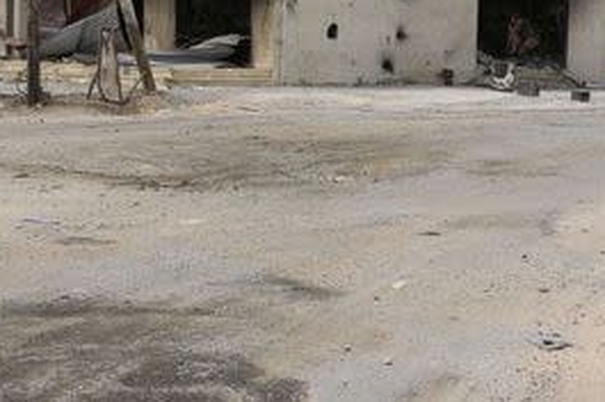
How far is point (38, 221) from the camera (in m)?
9.20
